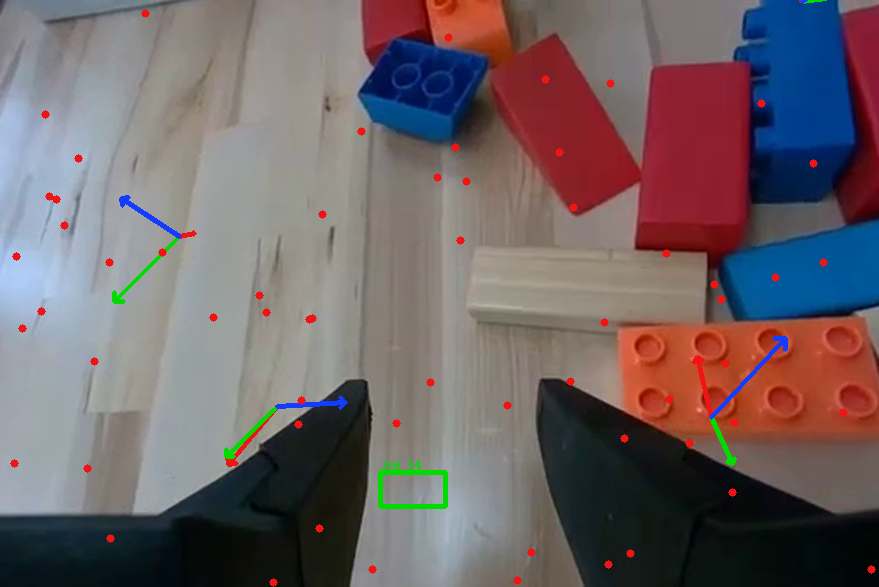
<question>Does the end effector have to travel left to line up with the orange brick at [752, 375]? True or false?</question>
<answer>false</answer>
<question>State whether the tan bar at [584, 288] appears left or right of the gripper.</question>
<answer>right</answer>
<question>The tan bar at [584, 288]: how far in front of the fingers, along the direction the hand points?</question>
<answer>approx. 3.0 in</answer>
